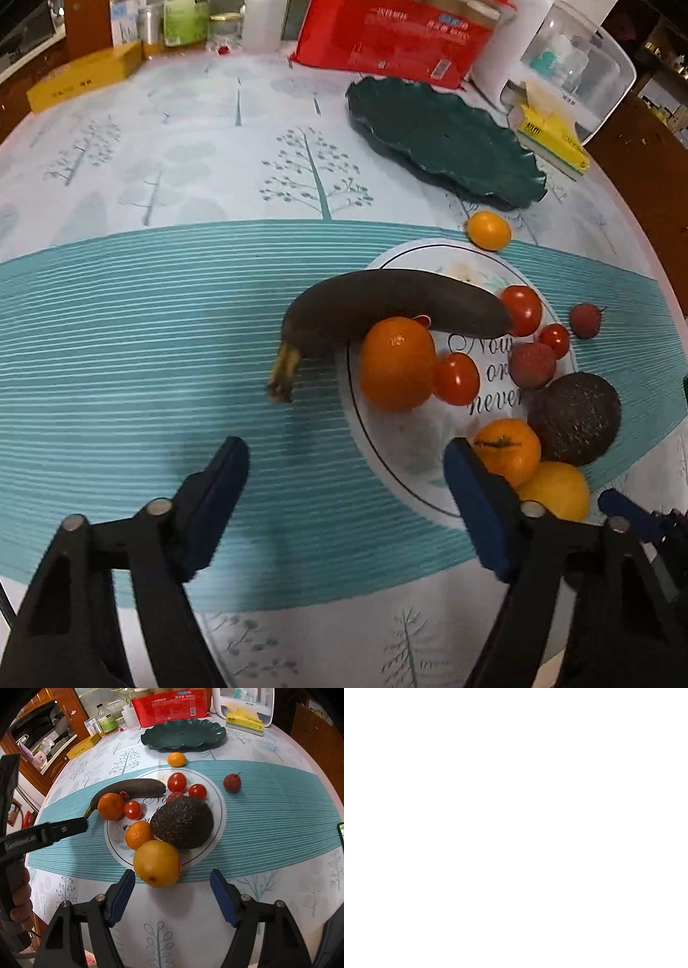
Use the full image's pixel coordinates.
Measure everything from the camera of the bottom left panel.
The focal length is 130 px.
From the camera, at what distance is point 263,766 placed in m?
0.209

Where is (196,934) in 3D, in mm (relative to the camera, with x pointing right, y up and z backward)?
(29, -118, -123)

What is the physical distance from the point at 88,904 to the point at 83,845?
0.181m

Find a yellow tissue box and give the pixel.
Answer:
(245,720)

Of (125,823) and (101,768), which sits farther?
(101,768)

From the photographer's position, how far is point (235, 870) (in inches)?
5.80

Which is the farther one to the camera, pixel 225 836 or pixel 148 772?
pixel 148 772

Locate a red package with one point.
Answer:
[169, 706]

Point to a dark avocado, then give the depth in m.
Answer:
(182,822), 0.130 m

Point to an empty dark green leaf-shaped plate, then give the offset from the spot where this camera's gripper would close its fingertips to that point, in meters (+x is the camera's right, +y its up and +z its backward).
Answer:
[182, 736], offset (0.028, 0.310, -0.157)

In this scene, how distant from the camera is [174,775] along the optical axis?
0.628 feet

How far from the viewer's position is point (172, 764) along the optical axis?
0.743 feet

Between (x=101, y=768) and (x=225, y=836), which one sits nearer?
(x=225, y=836)

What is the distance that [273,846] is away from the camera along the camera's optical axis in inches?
5.79

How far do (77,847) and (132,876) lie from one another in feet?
0.586

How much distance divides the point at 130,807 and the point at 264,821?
0.669 feet

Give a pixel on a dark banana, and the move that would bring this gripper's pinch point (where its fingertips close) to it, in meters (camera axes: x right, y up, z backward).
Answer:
(133, 788), offset (-0.064, 0.114, -0.067)

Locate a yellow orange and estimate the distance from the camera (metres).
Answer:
(158, 863), 0.120 metres

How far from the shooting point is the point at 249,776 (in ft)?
0.663

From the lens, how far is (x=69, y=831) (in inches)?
4.11

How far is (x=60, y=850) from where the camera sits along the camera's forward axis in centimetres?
21.1

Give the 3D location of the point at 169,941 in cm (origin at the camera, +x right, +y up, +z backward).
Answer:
(-0.4, -12.9, -12.4)

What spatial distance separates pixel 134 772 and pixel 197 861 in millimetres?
229
